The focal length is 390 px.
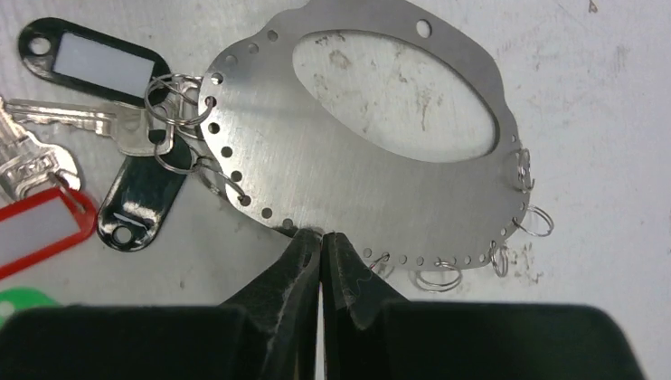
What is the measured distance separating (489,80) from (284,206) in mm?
124

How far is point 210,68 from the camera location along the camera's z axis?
0.149 metres

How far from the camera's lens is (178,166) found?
151 millimetres

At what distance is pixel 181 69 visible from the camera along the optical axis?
0.149 m

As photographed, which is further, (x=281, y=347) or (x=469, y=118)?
(x=469, y=118)

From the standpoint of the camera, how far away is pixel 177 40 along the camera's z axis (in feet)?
0.483

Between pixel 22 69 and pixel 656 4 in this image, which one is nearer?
pixel 22 69

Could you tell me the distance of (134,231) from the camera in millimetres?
147

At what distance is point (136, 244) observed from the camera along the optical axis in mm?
148

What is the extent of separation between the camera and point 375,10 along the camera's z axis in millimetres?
173

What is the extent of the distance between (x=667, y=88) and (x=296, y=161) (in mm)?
257

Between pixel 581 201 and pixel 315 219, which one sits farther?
pixel 581 201

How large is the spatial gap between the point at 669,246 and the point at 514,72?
18.5cm

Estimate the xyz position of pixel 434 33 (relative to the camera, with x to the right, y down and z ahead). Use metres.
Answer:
(0.047, -0.074, 0.186)

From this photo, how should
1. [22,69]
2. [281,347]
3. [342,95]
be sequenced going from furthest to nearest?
[342,95] → [22,69] → [281,347]

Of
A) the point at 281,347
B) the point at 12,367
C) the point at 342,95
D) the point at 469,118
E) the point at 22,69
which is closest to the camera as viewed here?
the point at 12,367

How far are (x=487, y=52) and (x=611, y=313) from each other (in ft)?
0.634

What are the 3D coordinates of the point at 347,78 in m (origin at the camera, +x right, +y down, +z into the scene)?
(0.005, -0.049, 0.174)

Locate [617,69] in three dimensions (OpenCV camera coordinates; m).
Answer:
(0.170, -0.073, 0.238)

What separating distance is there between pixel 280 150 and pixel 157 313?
13.1 cm

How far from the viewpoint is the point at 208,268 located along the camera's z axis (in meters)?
0.160

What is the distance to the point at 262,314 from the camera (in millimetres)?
71

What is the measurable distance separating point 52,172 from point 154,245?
0.043 meters
